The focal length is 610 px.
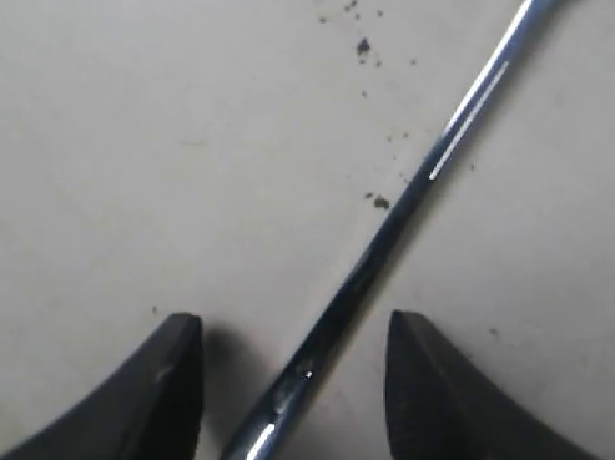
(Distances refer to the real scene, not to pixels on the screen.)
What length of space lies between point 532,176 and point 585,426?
5.0 centimetres

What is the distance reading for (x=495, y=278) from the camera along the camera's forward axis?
0.119 m

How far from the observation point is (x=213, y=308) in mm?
126

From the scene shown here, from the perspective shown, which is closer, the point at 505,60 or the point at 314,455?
the point at 505,60

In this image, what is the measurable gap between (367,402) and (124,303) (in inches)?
2.11

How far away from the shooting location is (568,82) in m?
0.110

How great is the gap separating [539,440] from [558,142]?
0.057 metres

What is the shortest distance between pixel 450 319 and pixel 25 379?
9.0 centimetres

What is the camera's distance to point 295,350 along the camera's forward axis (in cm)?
12.6

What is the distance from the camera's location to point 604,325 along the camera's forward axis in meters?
0.118

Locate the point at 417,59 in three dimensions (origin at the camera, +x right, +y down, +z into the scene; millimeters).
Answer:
(20, -31, 112)

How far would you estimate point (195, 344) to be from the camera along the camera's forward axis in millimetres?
105

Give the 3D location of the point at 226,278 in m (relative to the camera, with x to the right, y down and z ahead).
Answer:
(-0.016, 0.010, 0.125)

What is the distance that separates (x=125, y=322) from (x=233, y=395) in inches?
1.07

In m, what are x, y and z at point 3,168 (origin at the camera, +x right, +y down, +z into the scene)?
(-0.062, -0.013, 0.126)

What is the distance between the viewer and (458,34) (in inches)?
4.33

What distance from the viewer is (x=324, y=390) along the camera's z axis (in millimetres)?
127

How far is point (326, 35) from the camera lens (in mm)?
113

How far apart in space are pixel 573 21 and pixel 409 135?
3.4 cm
